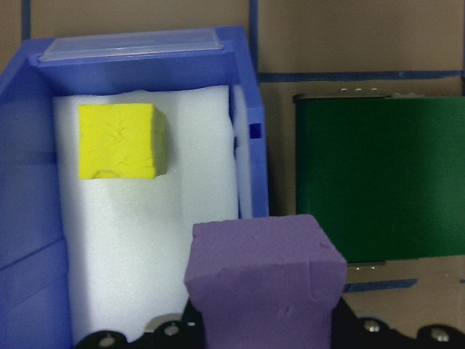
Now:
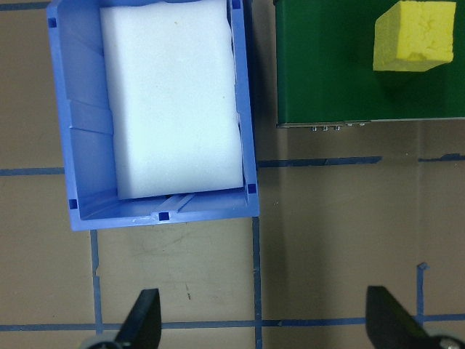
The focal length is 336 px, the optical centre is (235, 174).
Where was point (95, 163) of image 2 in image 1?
[39, 336]
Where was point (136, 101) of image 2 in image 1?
[101, 225]
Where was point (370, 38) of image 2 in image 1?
[419, 153]
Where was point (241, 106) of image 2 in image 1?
hidden
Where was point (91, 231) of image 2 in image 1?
out of view
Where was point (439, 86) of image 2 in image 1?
out of view
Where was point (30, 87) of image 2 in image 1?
out of view
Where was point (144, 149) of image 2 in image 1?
[113, 290]
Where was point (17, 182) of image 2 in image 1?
out of view
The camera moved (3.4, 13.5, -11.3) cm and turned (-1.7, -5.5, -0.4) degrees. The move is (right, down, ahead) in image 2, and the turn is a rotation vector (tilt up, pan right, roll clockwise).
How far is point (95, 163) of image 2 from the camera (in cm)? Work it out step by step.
Same point in image 1: (39, 336)
Lens distortion: small
Without the rotation = (39, 336) rotated by (1.7, 5.5, 0.4) degrees = (81, 315)
Disparity in y = 315 - 163 = 152 px
Pixels from centre = 315 - 174 = 141 px
Depth = (focal length * move down - pixels from centre * move ahead) / disparity = (336 * 13.5 - 141 * (-11.3)) / 152 = (4536 - (-1593.3)) / 152 = 6129.3 / 152 = 40.3 cm
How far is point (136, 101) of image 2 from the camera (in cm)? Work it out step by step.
Same point in image 1: (101, 225)
Lens distortion: small
Without the rotation = (101, 225) rotated by (1.7, 5.5, 0.4) degrees = (137, 213)
Disparity in y = 213 - 101 = 112 px
Pixels from centre = 213 - 174 = 39 px
Depth = (focal length * move down - pixels from centre * move ahead) / disparity = (336 * 13.5 - 39 * (-11.3)) / 112 = (4536 - (-440.7)) / 112 = 4976.7 / 112 = 44.4 cm
